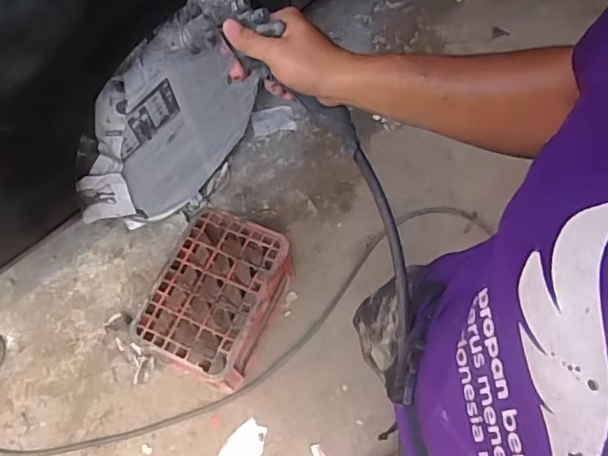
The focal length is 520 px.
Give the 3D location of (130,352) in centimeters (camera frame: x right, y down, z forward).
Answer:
(-48.6, 34.8, 145.8)

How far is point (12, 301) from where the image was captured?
156.4 centimetres

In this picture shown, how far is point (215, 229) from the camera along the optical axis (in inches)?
53.99

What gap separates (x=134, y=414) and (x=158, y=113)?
2.677 ft

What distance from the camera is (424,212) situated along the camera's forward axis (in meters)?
1.642

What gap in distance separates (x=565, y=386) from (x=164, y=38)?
114.8cm

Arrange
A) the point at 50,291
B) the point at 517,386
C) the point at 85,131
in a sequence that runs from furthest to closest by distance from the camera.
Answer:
the point at 50,291 > the point at 85,131 > the point at 517,386

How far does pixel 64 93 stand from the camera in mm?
1023

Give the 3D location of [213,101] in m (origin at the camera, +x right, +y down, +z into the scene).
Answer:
(-0.254, -0.353, 1.443)

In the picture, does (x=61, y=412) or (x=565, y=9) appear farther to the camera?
(x=565, y=9)

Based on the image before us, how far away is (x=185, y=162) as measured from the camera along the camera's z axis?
1517 millimetres

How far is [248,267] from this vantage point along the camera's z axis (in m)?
1.346

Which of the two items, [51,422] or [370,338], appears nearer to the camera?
[370,338]

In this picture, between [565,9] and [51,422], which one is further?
[565,9]

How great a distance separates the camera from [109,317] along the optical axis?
1.519 metres

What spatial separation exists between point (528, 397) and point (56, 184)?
3.785 feet

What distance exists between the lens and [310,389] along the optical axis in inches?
56.55

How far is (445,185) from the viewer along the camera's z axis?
1636 mm

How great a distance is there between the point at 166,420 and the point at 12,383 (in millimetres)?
460

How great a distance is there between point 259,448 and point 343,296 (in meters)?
0.458

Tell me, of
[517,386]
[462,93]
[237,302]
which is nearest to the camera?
[517,386]

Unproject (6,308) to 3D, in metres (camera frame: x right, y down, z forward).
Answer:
(-0.894, 0.241, 1.554)

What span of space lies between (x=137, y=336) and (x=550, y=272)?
1169 millimetres
